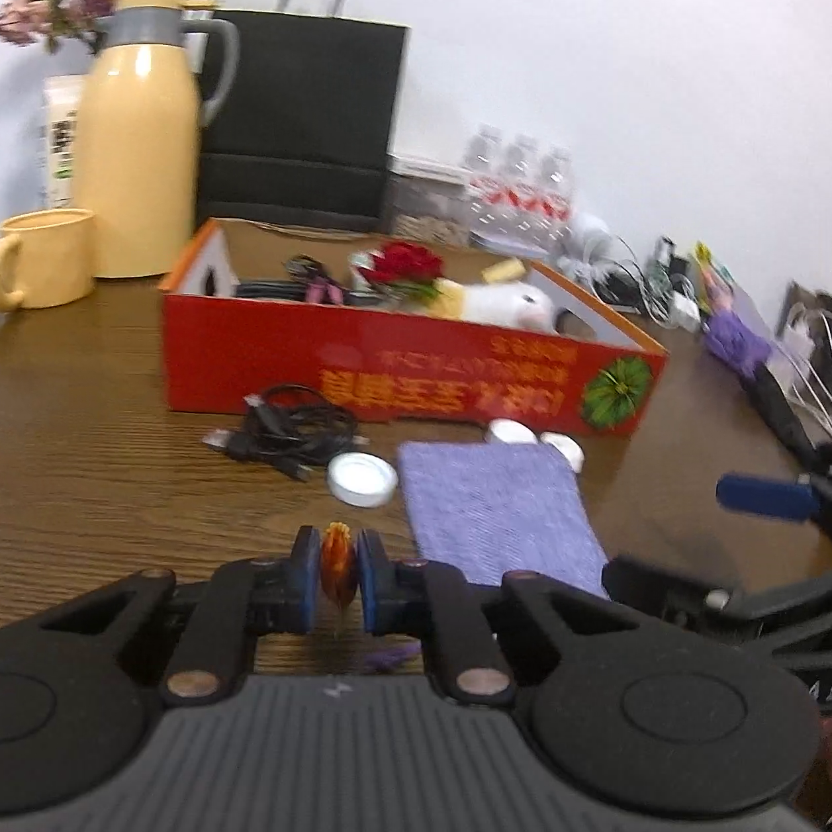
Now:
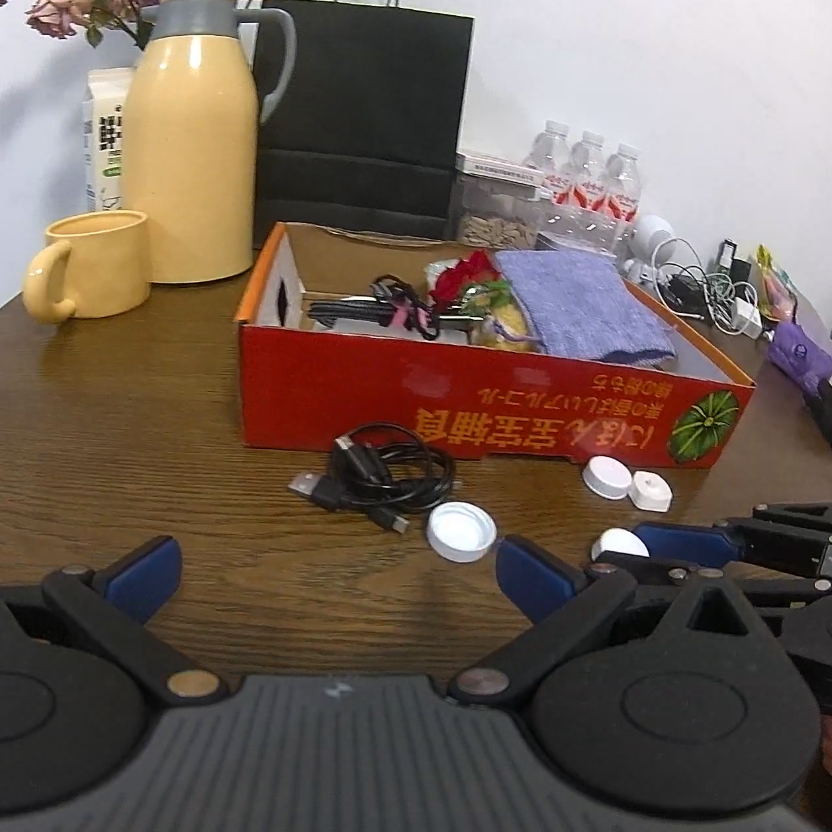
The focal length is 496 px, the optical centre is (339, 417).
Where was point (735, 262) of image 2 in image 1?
[674, 260]
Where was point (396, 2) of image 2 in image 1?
[337, 13]
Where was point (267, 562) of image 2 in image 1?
[178, 503]
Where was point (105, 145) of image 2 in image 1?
[58, 148]
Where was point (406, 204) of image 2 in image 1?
[340, 204]
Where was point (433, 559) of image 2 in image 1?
[335, 504]
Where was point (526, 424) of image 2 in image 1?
[430, 387]
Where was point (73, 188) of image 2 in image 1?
[27, 190]
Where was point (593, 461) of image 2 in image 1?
[495, 422]
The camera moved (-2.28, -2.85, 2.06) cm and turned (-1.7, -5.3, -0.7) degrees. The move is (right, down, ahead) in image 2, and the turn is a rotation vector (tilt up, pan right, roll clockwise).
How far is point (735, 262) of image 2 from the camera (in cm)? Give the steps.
Same point in image 1: (674, 260)
Lens distortion: too large to triangulate
Depth by eye ≈ 63.5 cm
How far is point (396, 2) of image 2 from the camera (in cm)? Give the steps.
Same point in image 1: (337, 13)
Lens distortion: too large to triangulate
Depth by eye ≈ 48.7 cm
